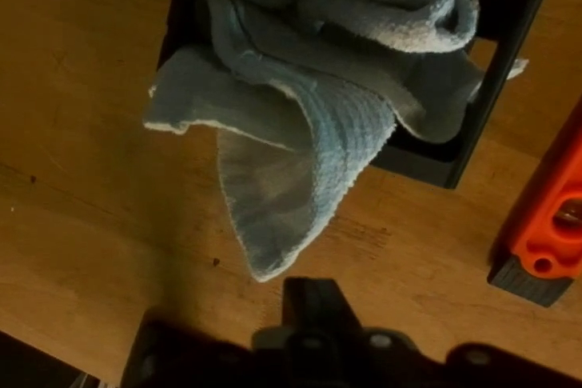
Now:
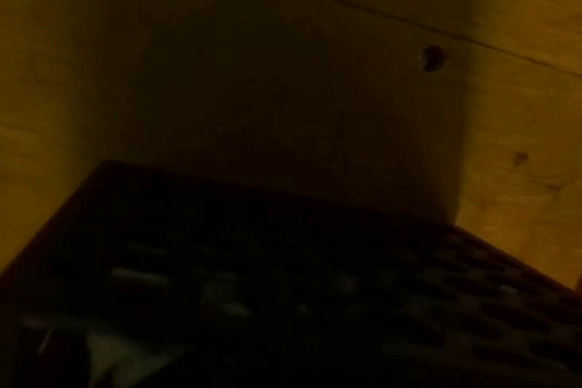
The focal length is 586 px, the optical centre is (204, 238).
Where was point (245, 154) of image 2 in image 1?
out of view
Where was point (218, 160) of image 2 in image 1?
out of view
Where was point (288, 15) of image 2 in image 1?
out of view
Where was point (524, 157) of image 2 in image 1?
out of view
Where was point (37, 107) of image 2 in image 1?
out of view
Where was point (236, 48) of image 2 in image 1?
out of view
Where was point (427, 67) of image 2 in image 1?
out of view
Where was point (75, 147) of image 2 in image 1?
out of view
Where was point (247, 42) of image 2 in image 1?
out of view
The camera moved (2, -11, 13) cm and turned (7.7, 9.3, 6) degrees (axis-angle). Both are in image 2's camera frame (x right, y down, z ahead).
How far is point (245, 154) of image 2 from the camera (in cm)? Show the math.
Same point in image 1: out of view, so can't triangulate
Depth ≈ 22.4 cm
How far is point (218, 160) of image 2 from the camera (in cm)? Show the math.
Same point in image 1: out of view, so can't triangulate
Depth ≈ 22.6 cm
